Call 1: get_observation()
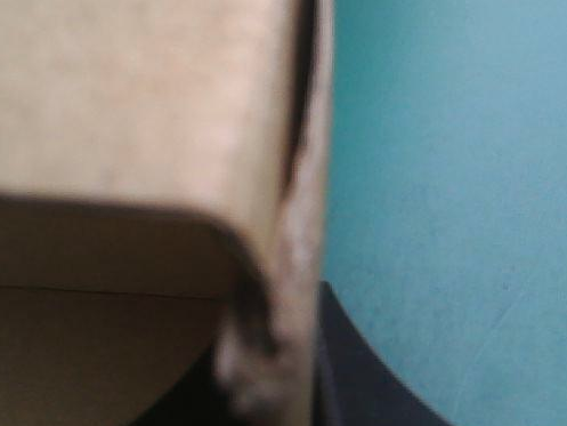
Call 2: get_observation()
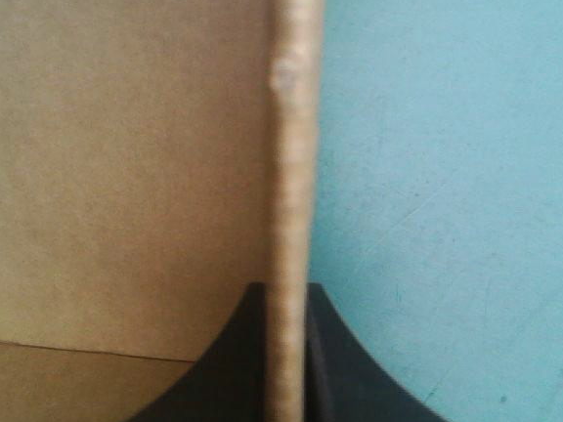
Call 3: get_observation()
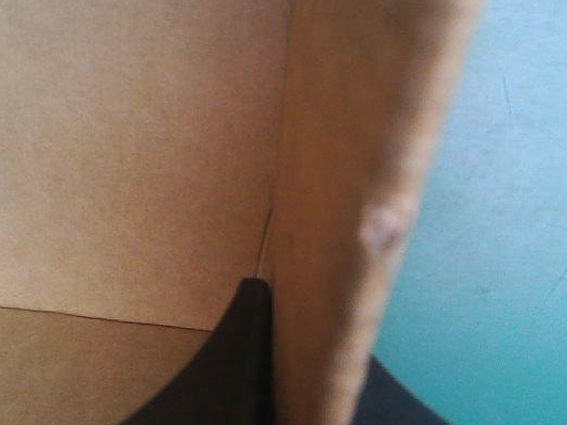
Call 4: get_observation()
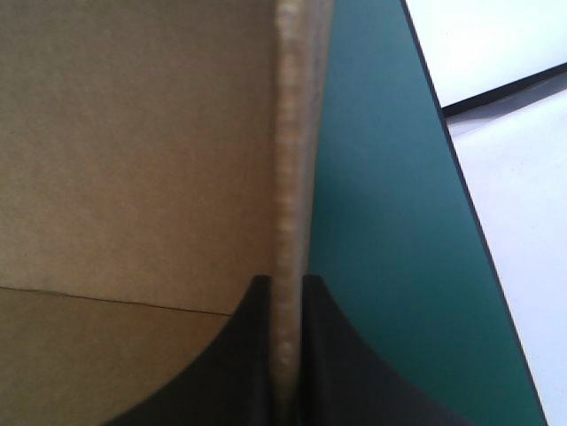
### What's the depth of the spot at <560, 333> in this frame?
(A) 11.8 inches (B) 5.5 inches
(A)

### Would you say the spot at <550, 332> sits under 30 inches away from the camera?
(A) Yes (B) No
(A)

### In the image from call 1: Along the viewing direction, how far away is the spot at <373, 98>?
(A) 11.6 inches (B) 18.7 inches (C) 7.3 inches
(A)

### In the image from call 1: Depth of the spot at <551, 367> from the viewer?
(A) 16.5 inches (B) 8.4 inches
(B)

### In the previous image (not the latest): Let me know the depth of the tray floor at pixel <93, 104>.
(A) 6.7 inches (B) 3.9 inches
(A)

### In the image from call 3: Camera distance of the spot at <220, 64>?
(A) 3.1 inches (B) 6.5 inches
(B)

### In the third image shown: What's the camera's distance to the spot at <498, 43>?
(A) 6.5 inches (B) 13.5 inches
(A)

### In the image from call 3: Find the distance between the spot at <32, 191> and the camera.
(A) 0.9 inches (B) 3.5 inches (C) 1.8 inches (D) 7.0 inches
(D)

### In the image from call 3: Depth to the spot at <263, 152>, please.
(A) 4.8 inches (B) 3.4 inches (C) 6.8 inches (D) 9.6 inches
(C)

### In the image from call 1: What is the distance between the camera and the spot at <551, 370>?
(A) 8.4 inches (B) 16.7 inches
(A)

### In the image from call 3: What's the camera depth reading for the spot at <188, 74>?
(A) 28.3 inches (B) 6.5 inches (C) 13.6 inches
(B)

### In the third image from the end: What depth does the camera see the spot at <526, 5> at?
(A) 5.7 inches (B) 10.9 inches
(B)

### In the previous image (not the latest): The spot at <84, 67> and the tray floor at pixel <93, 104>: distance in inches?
0.5 inches

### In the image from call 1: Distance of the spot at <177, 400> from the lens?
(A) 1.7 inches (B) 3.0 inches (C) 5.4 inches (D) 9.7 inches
(B)

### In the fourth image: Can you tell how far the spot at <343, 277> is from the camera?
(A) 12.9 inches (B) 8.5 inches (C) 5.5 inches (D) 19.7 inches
(B)

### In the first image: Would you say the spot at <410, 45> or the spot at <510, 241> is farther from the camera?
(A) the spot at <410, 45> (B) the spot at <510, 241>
(A)

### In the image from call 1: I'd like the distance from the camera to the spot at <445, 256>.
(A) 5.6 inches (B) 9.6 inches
(B)

